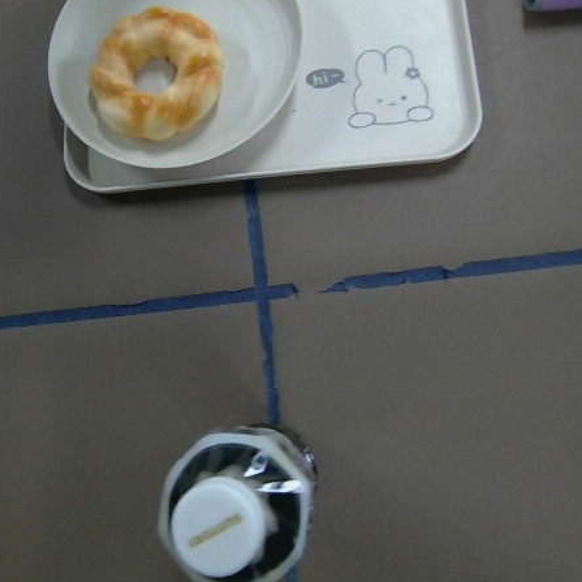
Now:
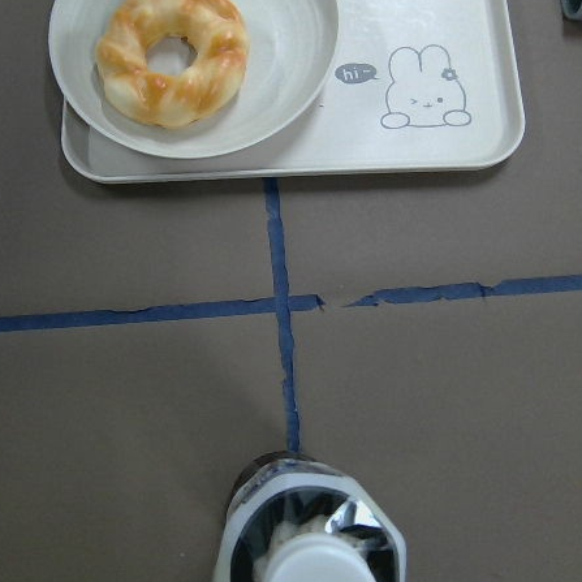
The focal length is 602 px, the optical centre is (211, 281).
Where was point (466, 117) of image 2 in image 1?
[428, 113]
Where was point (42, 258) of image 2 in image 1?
[53, 262]
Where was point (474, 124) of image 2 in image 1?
[436, 118]
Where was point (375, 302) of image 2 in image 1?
[345, 288]
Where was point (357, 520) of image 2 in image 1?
[265, 469]
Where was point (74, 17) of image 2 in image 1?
[71, 47]
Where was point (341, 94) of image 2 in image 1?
[312, 99]
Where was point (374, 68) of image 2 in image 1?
[342, 72]
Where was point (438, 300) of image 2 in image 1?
[402, 283]
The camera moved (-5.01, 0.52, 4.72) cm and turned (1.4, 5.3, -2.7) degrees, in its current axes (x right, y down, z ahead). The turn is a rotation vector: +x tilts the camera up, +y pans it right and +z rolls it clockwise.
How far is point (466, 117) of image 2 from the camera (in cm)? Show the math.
Same point in image 1: (428, 113)
Lens distortion: small
Without the rotation = (428, 113) rotated by (-1.4, -5.3, 2.7) degrees = (373, 142)
Parallax in x = 373 - 466 = -93 px
Pixels from centre = 373 - 211 = 162 px
Depth = (focal length · move right - pixels from centre · move ahead) / parallax = (602 · (-5.01) - 162 · 4.72) / (-93) = (-3016.02 - 764.64) / (-93) = -3780.66 / (-93) = 40.7 cm
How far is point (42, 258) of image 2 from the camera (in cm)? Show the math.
Same point in image 1: (53, 262)
Lens distortion: small
Without the rotation = (53, 262) rotated by (-1.4, -5.3, 2.7) degrees = (-7, 267)
Parallax in x = -7 - 42 = -49 px
Pixels from centre = -7 - 211 = -218 px
Depth = (focal length · move right - pixels from centre · move ahead) / parallax = (602 · (-5.01) - (-218) · 4.72) / (-49) = (-3016.02 - (-1028.96)) / (-49) = -1987.06 / (-49) = 40.6 cm
